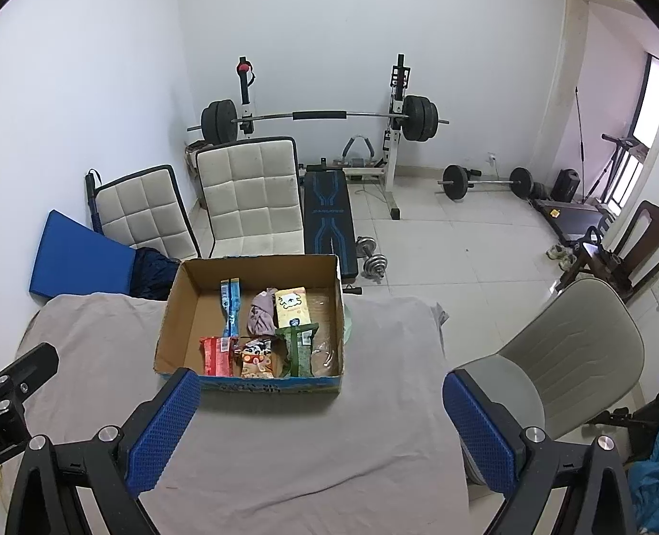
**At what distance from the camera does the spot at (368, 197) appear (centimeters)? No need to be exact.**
213 centimeters

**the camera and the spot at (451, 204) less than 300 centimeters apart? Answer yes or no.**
Yes

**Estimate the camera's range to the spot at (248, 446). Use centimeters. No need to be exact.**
43 centimeters

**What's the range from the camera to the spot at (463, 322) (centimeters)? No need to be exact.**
141 centimeters

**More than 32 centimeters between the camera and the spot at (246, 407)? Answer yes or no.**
Yes

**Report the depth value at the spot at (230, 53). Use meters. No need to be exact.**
1.52 meters

